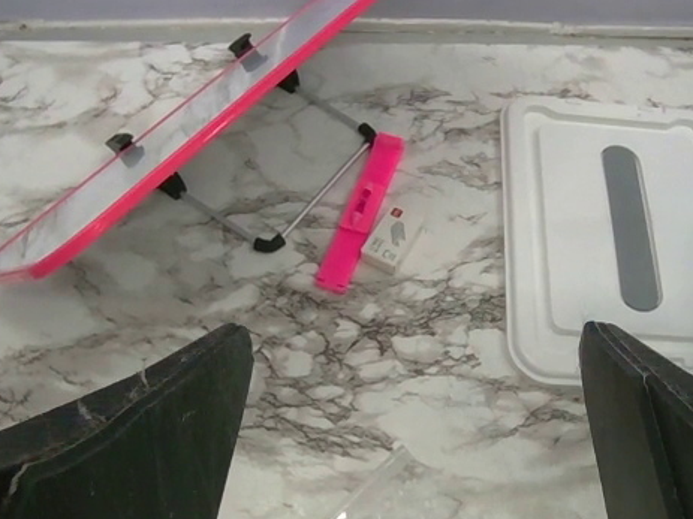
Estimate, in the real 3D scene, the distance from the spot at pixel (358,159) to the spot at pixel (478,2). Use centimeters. 23.8
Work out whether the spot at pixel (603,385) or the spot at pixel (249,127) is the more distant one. spot at pixel (249,127)
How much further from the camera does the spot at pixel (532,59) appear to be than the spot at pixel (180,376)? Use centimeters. 53.8
